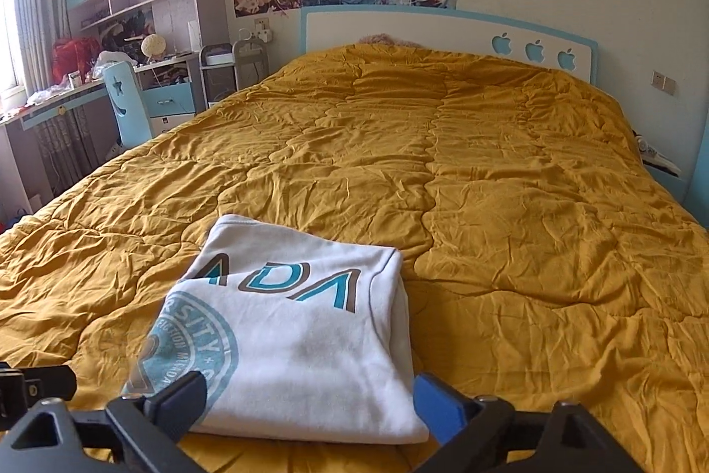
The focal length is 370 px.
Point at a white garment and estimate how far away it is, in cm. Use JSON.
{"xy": [292, 324], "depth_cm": 34.2}
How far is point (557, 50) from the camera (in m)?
1.236
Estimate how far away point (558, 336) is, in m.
0.350
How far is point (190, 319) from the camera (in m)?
0.354
